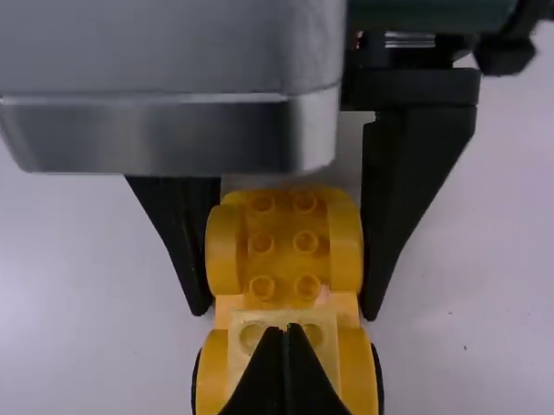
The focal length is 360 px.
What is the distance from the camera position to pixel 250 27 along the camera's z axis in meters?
0.033

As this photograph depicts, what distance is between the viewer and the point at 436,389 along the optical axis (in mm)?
130

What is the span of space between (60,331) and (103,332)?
0.019 meters

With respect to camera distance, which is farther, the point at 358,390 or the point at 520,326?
the point at 520,326

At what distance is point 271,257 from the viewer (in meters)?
0.121

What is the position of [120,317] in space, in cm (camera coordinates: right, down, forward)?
(-6.6, 4.6, 14.9)

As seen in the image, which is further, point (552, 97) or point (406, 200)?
point (552, 97)

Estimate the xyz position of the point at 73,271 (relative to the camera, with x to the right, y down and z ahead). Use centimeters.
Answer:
(-9.1, 2.9, 15.8)

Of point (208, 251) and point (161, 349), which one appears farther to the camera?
point (161, 349)

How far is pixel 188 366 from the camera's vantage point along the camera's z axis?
140mm

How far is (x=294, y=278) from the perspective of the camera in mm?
118

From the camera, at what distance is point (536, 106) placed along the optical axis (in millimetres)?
172

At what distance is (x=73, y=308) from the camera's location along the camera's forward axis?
0.499 ft

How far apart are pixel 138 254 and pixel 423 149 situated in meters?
0.126

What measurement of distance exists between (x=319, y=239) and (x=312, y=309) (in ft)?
0.078

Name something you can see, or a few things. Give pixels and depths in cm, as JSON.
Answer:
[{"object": "pale yellow brick", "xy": [326, 342], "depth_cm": 10.3}]

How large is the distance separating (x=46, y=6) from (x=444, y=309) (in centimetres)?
15.1

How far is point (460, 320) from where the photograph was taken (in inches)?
5.45
